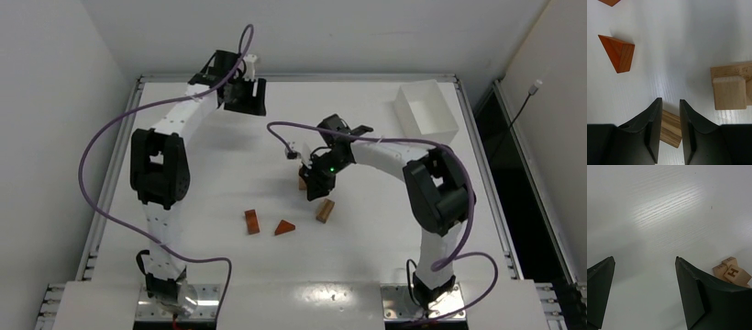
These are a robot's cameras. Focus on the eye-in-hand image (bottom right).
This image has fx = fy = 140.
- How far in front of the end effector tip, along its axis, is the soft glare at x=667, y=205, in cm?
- 13.6 cm
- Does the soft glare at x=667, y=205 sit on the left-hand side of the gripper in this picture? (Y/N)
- N
